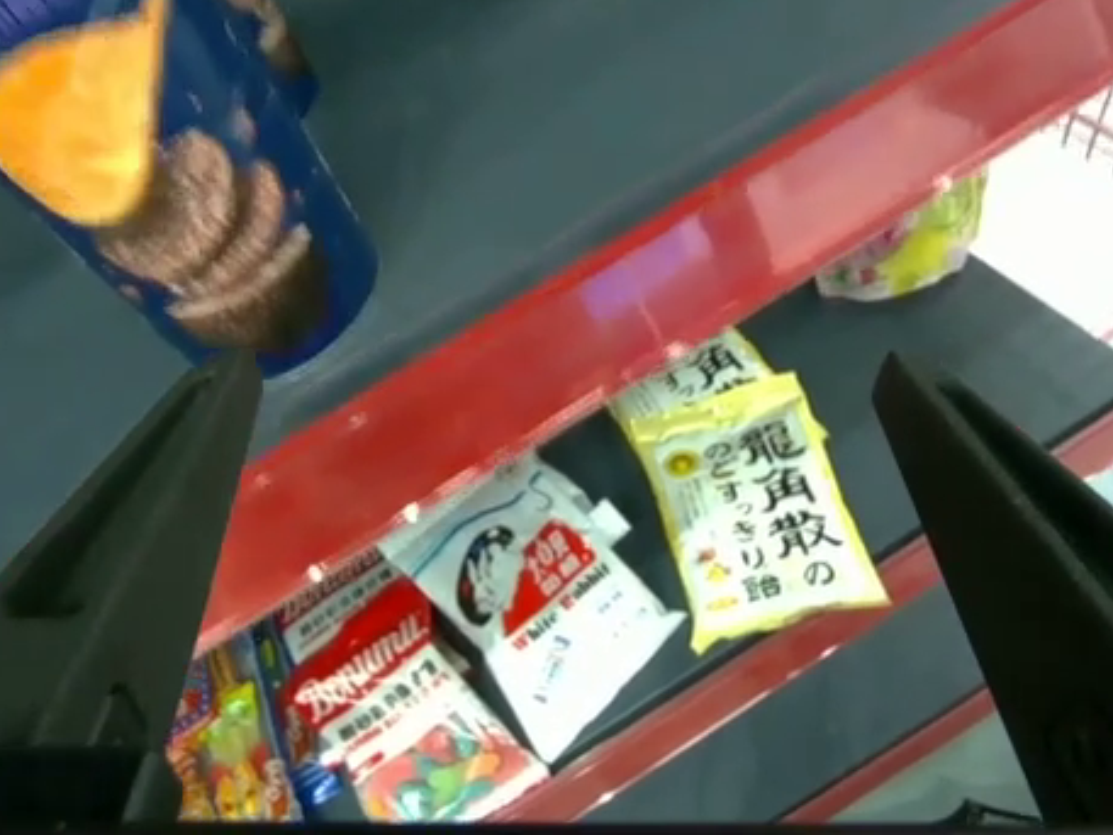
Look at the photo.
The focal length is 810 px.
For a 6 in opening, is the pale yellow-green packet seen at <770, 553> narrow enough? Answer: yep
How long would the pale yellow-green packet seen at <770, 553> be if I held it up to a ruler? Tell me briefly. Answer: Looks like 7.1 in.
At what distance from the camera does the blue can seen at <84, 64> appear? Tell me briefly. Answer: Looks like 6.0 in.
